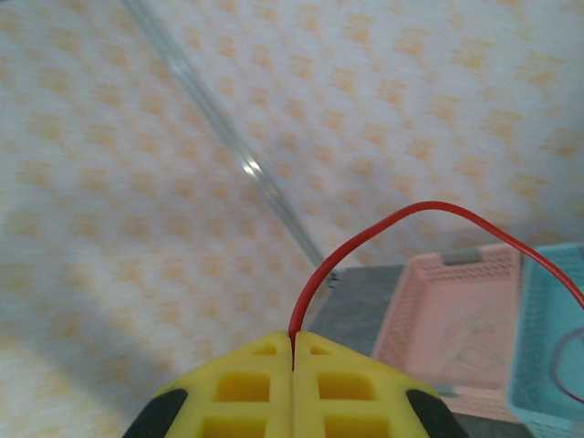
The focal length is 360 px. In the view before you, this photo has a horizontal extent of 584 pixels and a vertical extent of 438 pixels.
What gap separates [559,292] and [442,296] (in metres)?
0.20

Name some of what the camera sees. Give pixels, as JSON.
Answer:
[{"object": "red cable", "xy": [390, 221]}]

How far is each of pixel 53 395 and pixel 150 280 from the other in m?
0.25

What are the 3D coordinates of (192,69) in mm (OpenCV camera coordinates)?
(-253, -357, 867)

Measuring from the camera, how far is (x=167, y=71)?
2.763 ft

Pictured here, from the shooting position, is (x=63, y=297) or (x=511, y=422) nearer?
(x=511, y=422)

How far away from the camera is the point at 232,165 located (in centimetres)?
92.6

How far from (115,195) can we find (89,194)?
0.05 m

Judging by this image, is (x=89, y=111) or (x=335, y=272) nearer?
(x=89, y=111)

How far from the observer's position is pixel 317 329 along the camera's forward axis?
893mm

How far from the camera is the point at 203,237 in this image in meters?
0.84

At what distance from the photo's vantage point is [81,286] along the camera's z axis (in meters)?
0.66

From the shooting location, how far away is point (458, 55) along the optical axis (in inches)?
21.38

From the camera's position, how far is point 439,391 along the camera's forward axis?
48.8 cm

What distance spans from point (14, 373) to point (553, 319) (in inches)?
34.43

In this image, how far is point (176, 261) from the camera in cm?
79.1

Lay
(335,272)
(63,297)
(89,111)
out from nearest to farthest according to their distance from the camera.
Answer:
(63,297)
(89,111)
(335,272)

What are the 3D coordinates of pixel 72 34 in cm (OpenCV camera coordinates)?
(-45.4, -37.0, 71.8)
